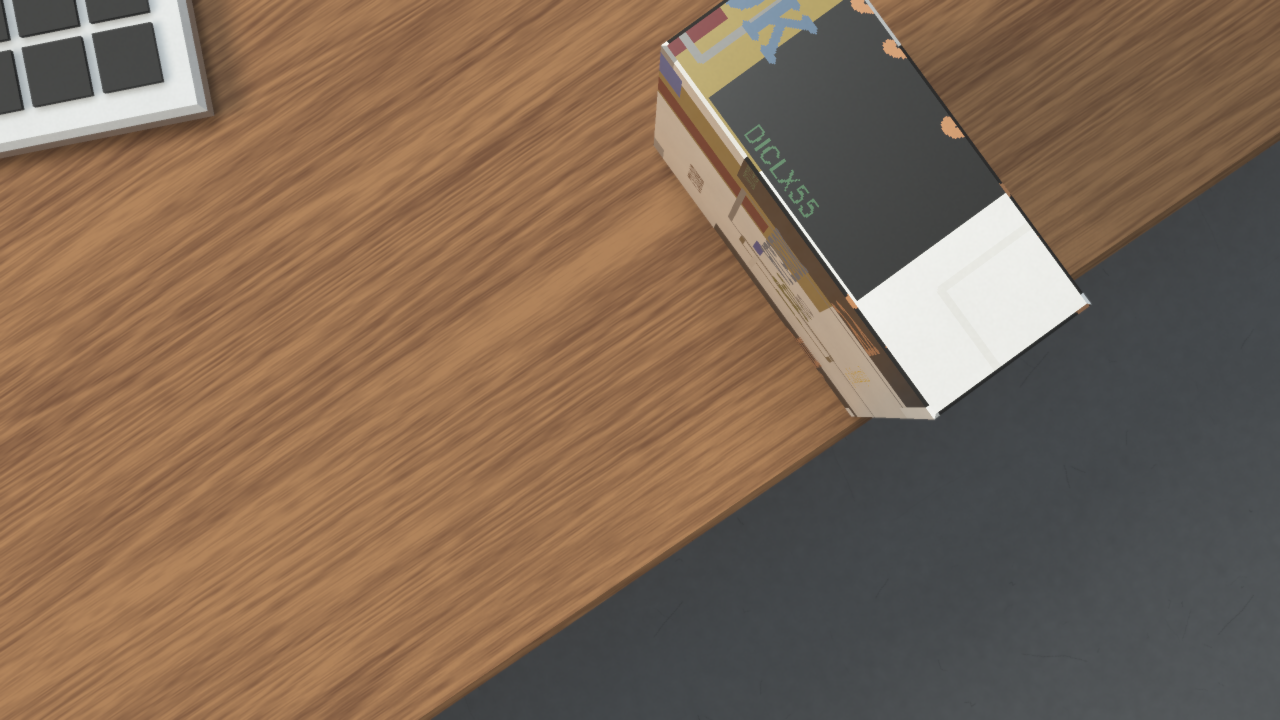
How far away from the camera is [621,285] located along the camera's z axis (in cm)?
61.8

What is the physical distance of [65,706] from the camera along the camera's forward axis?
0.615 metres

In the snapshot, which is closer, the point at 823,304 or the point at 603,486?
the point at 823,304

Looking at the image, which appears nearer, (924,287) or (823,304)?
(924,287)

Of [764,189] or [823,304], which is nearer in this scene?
[764,189]

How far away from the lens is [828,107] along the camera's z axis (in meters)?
0.447

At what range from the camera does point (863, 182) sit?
44.6cm

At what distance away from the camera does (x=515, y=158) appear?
0.619 m

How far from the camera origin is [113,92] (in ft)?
1.985

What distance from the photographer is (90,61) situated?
60.5 centimetres

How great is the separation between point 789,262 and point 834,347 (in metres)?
0.041

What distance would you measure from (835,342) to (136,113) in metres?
0.207

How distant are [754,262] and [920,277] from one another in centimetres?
13.2

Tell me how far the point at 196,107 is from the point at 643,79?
121 millimetres

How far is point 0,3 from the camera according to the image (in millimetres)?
602

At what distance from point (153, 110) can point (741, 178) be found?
0.662ft

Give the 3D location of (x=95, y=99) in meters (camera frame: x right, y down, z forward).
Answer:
(-0.145, -0.070, 0.605)

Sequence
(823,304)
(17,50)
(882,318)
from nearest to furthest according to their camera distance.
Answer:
1. (882,318)
2. (823,304)
3. (17,50)

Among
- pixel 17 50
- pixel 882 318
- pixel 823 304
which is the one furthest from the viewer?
pixel 17 50

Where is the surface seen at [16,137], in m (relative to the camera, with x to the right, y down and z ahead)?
(-0.166, -0.059, 0.605)

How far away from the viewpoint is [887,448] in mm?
1434

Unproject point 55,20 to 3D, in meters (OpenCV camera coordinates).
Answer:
(-0.155, -0.090, 0.602)

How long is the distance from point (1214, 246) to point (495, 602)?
3.035ft
